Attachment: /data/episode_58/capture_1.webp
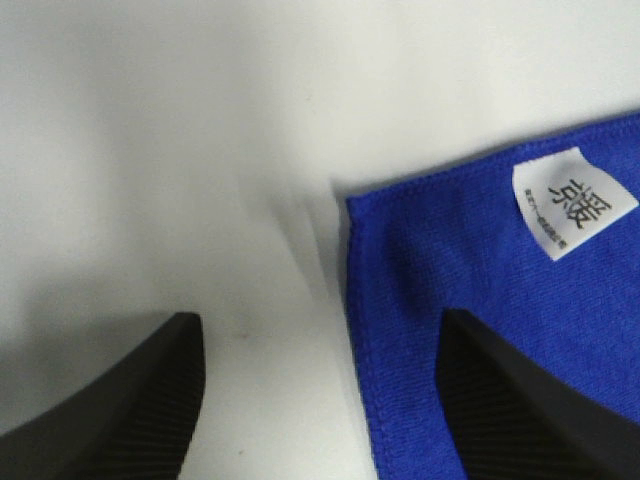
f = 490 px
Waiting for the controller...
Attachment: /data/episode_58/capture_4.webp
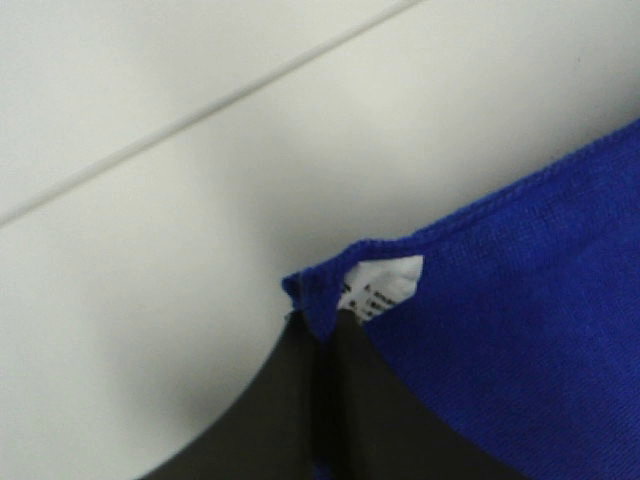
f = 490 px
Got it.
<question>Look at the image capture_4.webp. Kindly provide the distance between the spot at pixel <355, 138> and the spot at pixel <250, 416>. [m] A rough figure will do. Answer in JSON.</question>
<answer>{"estimate_m": 0.16}</answer>
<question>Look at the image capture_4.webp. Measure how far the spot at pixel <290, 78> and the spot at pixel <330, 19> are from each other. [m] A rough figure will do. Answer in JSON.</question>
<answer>{"estimate_m": 0.04}</answer>
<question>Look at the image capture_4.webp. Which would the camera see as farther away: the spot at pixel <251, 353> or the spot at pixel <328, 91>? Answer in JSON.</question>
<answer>{"estimate": "spot at pixel <328, 91>"}</answer>
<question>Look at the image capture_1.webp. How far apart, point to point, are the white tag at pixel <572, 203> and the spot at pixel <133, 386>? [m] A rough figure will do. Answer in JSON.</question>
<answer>{"estimate_m": 0.12}</answer>
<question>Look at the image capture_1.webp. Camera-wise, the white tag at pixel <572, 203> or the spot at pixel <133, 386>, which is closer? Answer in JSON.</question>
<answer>{"estimate": "spot at pixel <133, 386>"}</answer>
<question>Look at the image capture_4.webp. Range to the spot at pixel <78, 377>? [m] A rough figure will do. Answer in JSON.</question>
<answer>{"estimate_m": 0.20}</answer>
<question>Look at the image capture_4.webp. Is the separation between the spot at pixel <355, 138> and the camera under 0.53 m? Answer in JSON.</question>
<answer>{"estimate": true}</answer>
